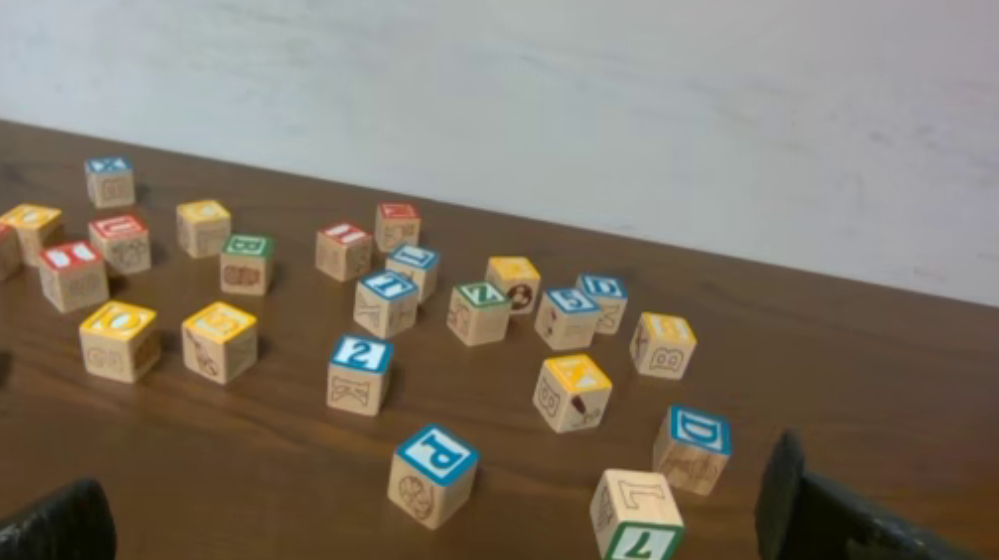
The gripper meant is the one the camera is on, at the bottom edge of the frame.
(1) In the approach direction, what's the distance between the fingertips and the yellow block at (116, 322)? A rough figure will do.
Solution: About 0.24 m.
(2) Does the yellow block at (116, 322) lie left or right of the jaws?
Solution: Pretty sure it's left.
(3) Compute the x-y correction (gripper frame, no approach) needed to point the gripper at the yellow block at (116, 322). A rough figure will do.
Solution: Shift 0.17 m left and 0.08 m down.
